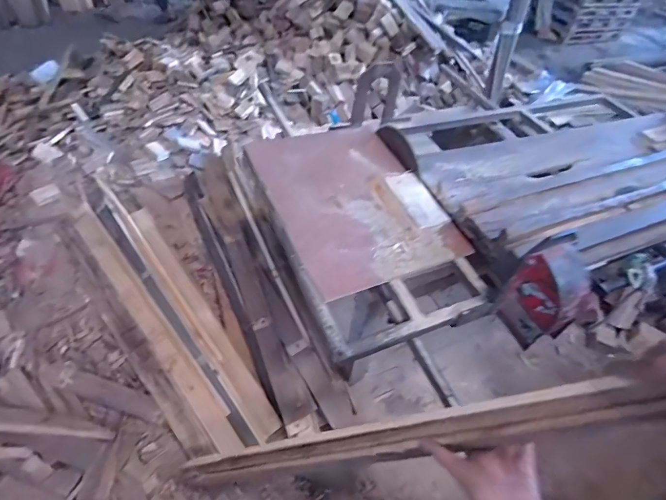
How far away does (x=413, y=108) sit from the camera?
250.1 centimetres

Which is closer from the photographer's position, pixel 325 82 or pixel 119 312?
pixel 119 312

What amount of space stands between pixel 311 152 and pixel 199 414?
0.890m

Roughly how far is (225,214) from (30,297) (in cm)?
72.9

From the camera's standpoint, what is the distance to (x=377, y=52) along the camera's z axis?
247.5cm

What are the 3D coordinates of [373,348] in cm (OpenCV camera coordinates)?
(7.9, 19.0, 72.4)

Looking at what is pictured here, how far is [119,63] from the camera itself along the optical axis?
2274 millimetres

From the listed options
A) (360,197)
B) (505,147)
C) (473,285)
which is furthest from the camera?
(505,147)

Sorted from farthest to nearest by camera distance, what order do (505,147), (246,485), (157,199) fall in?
(157,199) > (505,147) > (246,485)

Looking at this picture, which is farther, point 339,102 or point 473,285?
point 339,102

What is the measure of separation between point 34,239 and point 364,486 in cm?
148.6

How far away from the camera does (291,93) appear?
2.235 meters

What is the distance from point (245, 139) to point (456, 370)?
4.825ft

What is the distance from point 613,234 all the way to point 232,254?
1.311 meters

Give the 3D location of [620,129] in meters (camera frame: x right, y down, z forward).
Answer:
(1.082, -0.453, 1.368)

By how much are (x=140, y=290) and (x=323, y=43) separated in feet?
6.449

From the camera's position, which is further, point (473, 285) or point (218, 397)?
point (218, 397)

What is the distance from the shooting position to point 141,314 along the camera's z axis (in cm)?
133.3

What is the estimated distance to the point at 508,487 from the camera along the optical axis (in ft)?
1.419

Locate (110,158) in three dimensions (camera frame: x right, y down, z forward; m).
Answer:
(-0.958, -0.393, 1.676)

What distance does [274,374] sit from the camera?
1.245 m

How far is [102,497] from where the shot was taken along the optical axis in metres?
1.132

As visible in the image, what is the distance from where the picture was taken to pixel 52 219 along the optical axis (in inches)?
58.66
